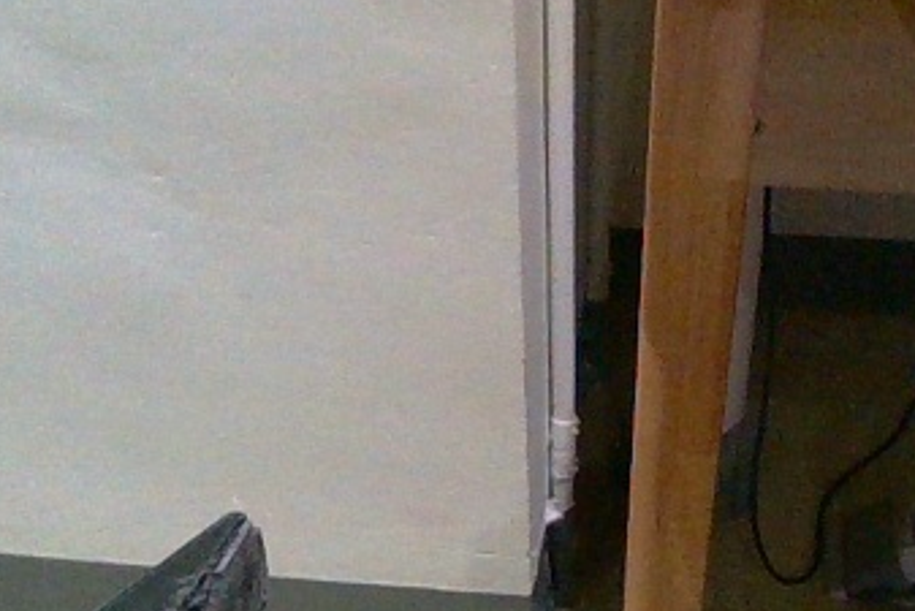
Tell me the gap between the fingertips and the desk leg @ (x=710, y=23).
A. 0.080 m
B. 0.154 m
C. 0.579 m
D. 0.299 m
D
